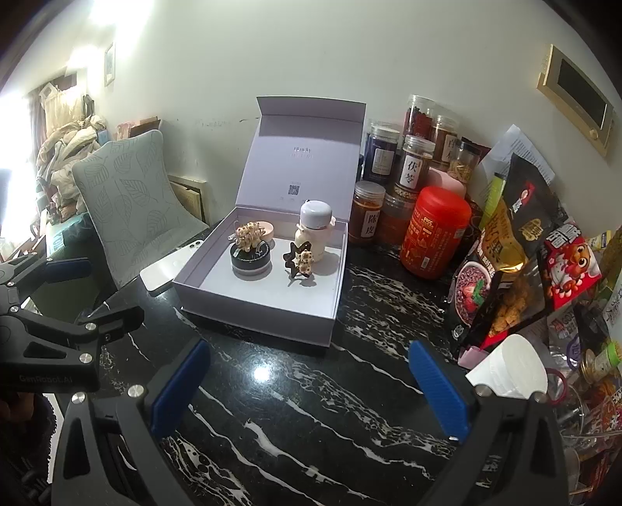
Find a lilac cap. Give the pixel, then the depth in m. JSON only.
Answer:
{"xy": [314, 226], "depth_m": 0.369}

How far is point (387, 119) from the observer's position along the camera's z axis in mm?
453

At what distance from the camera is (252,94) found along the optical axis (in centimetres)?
58.7

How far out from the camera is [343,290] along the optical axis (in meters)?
0.38

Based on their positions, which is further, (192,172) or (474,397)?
(192,172)

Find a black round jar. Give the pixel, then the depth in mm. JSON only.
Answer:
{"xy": [251, 261], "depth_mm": 368}

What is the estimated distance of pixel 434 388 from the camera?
0.08 metres

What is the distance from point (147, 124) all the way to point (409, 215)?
121.8 centimetres

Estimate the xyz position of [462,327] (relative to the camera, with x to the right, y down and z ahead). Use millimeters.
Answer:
(223, 85, 291)

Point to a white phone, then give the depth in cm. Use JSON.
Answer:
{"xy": [171, 265], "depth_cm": 38.6}

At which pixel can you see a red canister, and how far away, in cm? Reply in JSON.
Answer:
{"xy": [434, 232], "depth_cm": 35.5}

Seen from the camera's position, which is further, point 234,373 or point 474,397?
point 234,373

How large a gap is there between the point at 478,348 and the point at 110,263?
3.570ft

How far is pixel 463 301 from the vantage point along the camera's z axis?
28.8 centimetres

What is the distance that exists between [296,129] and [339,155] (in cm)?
11.3

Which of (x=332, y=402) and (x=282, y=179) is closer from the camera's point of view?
(x=332, y=402)

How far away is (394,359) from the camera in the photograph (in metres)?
0.29

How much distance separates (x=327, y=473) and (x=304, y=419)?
7.0 cm

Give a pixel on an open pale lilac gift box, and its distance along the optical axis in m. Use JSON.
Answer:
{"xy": [257, 313], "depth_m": 0.287}

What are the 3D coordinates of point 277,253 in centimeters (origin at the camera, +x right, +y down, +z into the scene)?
(-5.8, -2.8, 43.6)

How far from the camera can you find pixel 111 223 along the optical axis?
658mm

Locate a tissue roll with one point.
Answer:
(509,372)

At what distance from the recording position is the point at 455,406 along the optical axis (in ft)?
0.21
